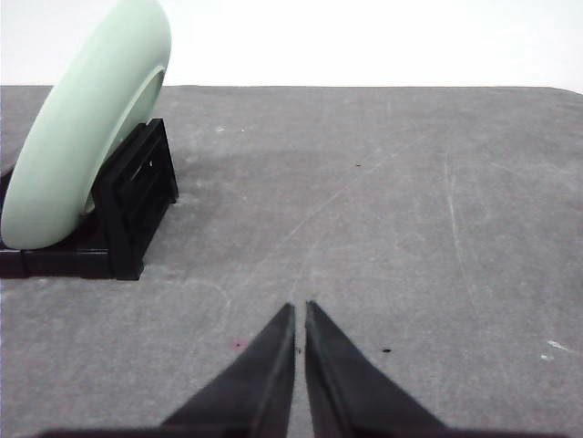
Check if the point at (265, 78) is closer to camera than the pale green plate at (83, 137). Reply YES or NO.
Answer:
NO
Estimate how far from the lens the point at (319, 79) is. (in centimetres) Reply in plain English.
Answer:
In this image, the depth of the point at (319, 79) is roughly 67.8 centimetres.
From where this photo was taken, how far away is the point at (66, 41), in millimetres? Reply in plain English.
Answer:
From the viewpoint of this photo, the point at (66, 41) is 647 millimetres away.
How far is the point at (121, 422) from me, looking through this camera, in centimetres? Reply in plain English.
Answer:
Along the camera's viewing axis, the point at (121, 422) is 21.1 centimetres out.
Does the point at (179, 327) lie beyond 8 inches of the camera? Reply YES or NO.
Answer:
YES
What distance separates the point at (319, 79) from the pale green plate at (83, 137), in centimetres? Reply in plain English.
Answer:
Going straight from the point at (319, 79) to the pale green plate at (83, 137) covers 51.6 centimetres.
